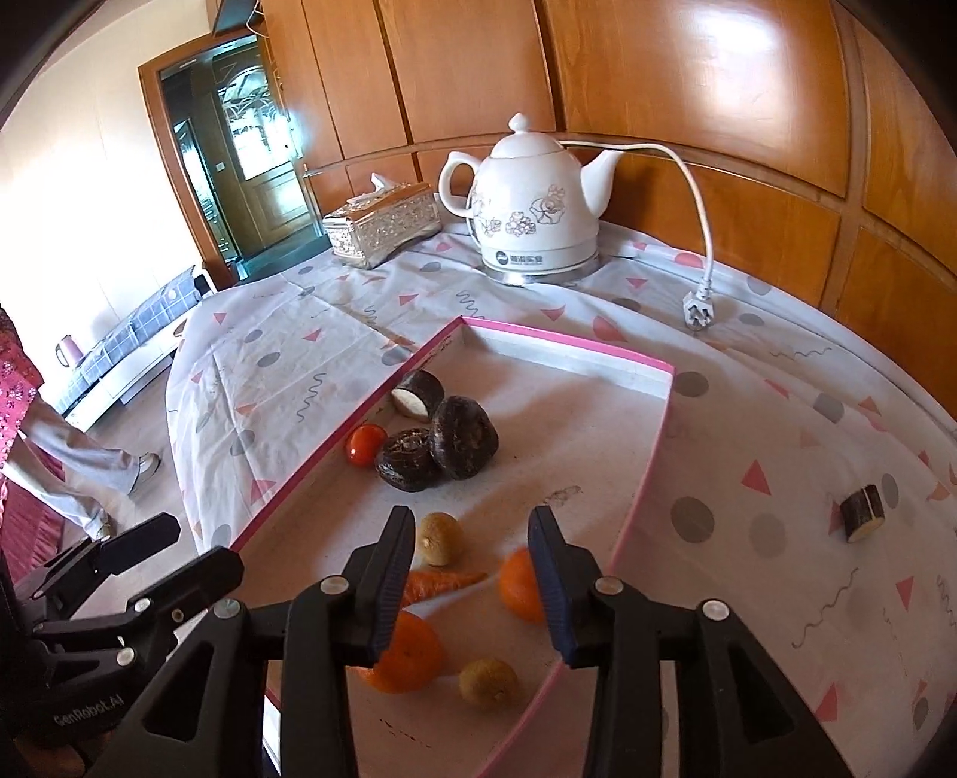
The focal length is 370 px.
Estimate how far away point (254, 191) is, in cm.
292.2
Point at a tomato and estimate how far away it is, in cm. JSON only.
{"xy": [363, 444], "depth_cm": 23.0}
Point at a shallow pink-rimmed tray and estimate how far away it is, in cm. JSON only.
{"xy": [576, 409], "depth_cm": 25.0}
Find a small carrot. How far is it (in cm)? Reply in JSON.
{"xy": [423, 584], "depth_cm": 16.8}
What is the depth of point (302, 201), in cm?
332.7
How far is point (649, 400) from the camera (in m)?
0.24
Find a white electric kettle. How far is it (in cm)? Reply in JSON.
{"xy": [536, 206], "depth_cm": 32.8}
